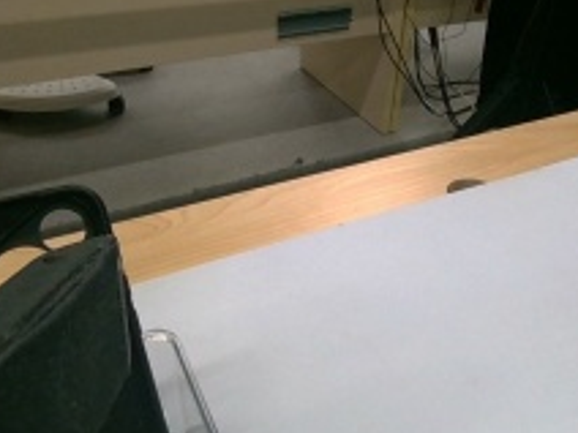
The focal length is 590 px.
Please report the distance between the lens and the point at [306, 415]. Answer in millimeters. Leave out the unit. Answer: 308
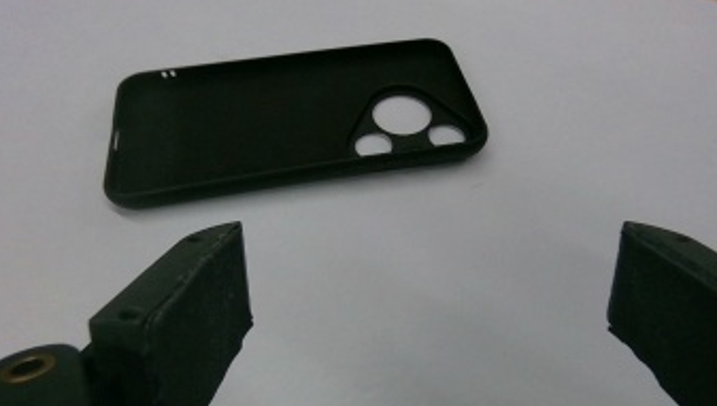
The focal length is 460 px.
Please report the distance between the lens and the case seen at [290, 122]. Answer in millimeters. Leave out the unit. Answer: 226
